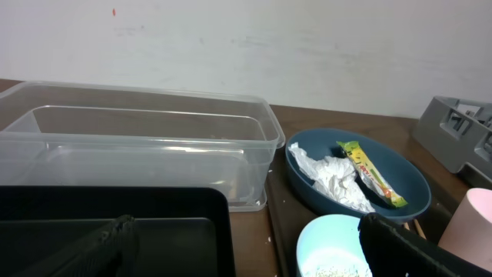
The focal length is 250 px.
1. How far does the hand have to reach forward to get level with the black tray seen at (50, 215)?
I'd say 129 millimeters.
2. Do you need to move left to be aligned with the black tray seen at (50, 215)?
Yes
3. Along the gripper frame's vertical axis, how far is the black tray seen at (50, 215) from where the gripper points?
Shift 116 millimeters down.
